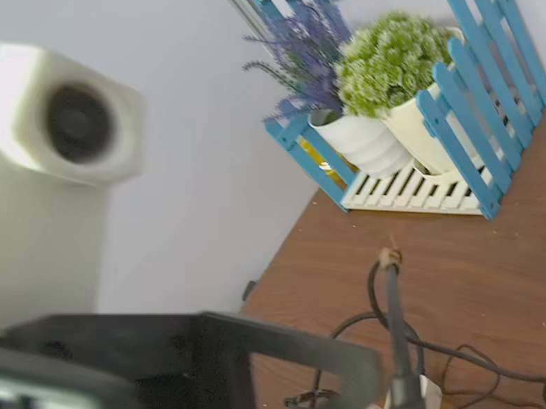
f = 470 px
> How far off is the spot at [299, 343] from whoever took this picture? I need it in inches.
Looks like 6.2 inches.
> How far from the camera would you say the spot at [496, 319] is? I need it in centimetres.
Somewhere near 42.5 centimetres.
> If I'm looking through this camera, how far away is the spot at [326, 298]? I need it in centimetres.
About 67.2 centimetres.
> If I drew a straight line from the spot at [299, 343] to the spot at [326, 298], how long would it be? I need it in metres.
0.525 metres
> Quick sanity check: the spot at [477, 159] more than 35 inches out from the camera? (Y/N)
N.
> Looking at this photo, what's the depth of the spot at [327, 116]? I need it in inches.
Maybe 27.8 inches.
